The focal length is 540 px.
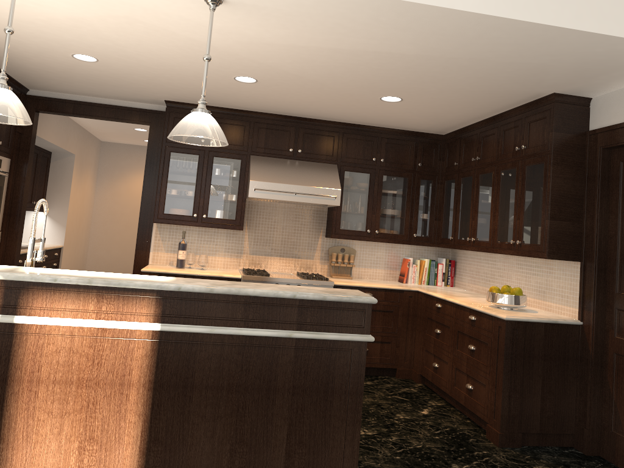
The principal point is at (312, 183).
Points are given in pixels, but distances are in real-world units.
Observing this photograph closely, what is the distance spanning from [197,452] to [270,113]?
376 centimetres

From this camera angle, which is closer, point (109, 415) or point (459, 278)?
point (109, 415)

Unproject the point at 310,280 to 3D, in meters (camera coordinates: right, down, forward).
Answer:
(-0.01, 0.95, 5.26)

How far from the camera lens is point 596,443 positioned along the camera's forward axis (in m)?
3.78

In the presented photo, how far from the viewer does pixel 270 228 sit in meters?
5.90

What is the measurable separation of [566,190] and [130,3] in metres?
3.29

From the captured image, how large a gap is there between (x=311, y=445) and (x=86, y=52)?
320cm

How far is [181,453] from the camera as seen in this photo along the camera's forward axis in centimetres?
246

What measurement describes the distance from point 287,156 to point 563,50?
309 centimetres

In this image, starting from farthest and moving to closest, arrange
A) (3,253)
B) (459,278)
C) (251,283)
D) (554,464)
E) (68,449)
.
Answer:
(459,278) → (3,253) → (554,464) → (251,283) → (68,449)

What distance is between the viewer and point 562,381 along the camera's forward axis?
3.92 meters

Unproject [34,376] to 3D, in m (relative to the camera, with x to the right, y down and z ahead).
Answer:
(-1.22, 0.85, 2.37)

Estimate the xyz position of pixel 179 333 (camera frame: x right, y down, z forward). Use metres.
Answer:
(-0.61, 0.69, 2.48)

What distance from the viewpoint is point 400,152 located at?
19.5 ft

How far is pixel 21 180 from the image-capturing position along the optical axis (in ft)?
18.0

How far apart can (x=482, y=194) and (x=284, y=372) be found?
312 cm

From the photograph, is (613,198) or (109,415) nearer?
(109,415)

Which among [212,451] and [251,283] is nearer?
[212,451]

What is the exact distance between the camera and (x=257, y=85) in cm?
461

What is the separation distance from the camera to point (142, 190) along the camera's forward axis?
5.69 meters

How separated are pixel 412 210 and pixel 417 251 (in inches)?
22.8

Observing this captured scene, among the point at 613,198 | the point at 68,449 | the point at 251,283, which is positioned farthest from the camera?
the point at 613,198

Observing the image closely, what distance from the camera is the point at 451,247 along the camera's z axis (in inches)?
219
